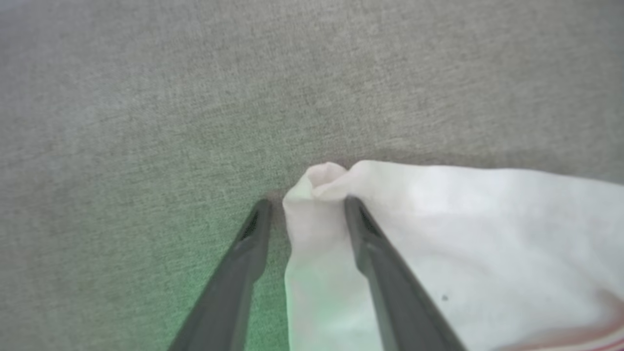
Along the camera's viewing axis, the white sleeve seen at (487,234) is 10 centimeters out.
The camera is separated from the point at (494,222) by 10 centimeters.
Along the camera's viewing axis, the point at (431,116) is 12 centimeters out.
